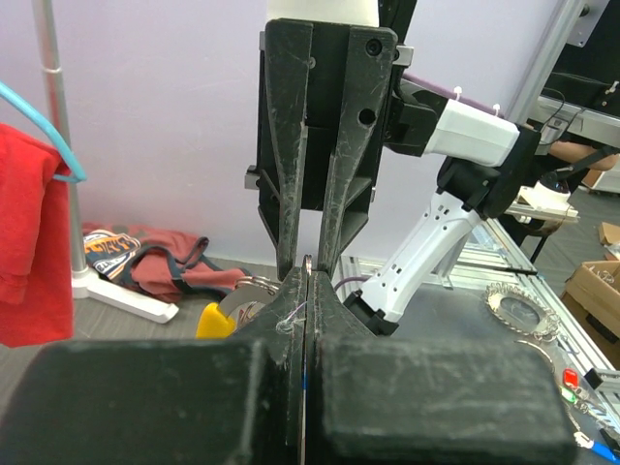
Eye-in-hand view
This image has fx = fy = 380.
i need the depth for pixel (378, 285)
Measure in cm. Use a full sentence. Along the camera's viewing axis, pixel (378, 285) is 55.5 cm out.
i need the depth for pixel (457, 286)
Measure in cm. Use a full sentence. Along the camera's viewing axis, pixel (457, 286) is 88.5 cm out.
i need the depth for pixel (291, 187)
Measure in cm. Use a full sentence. Along the camera's viewing axis, pixel (291, 187) is 16.7 cm out.
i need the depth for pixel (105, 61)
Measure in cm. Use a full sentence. Along the camera's viewing axis, pixel (105, 61) is 65.5 cm out.
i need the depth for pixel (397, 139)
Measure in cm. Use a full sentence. Along the camera's viewing axis, pixel (397, 139) is 30.4 cm out.
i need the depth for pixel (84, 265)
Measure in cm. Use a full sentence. Along the camera's viewing axis, pixel (84, 265) is 64.5 cm out.
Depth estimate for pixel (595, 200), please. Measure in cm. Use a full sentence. Pixel (595, 200) appears at a camera distance of 335.9 cm.
